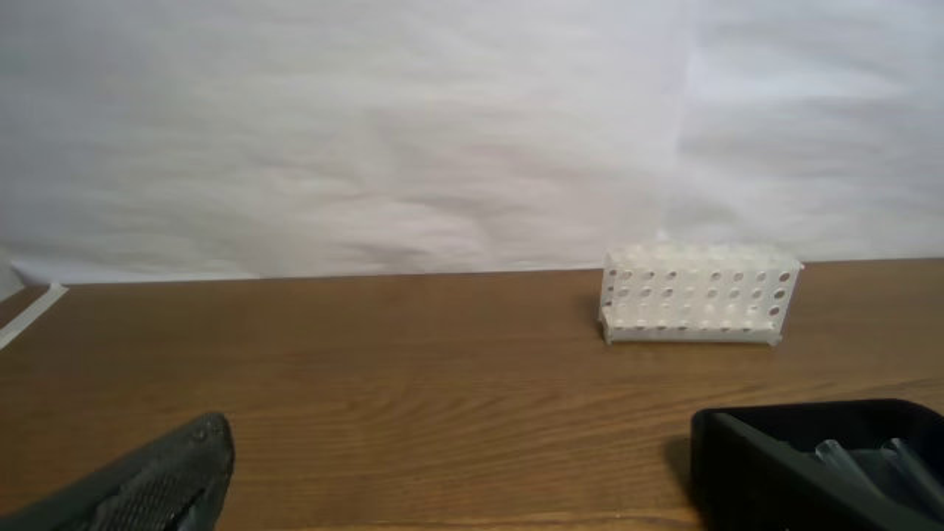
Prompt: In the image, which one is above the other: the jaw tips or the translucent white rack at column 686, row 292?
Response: the translucent white rack at column 686, row 292

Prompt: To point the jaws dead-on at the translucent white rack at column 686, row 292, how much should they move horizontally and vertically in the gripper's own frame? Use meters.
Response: right: 0.204, then down: 0.164

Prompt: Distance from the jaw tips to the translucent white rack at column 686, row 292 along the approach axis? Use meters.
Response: 0.360

